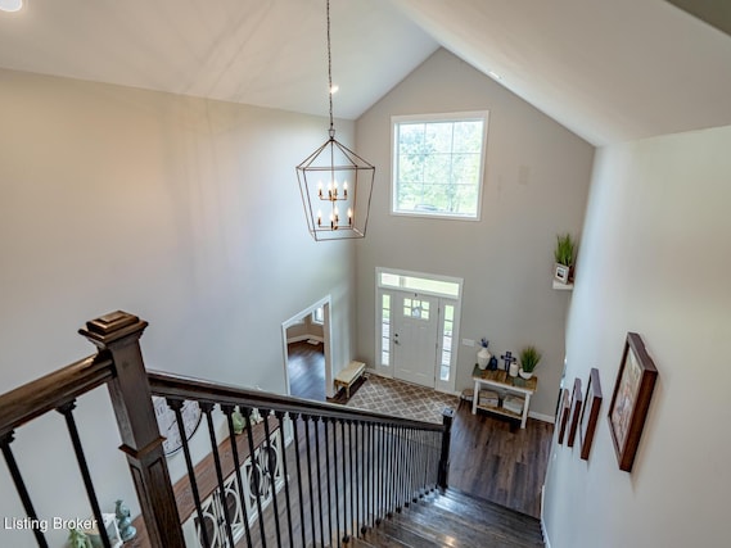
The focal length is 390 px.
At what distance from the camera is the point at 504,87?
5.33 metres

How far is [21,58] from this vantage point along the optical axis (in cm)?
231

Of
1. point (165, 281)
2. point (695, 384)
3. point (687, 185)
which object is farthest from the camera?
point (165, 281)

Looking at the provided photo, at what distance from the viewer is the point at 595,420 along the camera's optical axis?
2.38 m

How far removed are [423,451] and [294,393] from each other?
288 cm

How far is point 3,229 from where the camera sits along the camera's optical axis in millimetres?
2368

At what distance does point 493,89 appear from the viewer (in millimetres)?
5359

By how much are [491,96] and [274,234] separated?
139 inches

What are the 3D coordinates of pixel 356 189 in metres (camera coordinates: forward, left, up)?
(6.65, 0.16, 1.46)

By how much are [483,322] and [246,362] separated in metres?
3.73

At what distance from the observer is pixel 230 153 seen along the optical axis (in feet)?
13.2

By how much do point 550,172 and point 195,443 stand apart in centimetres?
542

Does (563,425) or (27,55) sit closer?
(27,55)

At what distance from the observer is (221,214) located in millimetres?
4011

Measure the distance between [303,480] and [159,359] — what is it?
2.41 meters

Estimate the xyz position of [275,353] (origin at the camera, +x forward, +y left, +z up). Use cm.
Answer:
(513, 119, -105)

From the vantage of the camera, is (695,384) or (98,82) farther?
(98,82)

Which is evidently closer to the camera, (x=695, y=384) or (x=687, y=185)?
(x=695, y=384)

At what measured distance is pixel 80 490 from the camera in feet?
9.67

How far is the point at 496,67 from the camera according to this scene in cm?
337

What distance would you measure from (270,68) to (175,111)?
102 cm

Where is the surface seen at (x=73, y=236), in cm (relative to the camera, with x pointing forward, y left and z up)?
(273, 207, 26)

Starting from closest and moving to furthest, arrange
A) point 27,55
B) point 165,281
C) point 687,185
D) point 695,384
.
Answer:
point 695,384 < point 687,185 < point 27,55 < point 165,281
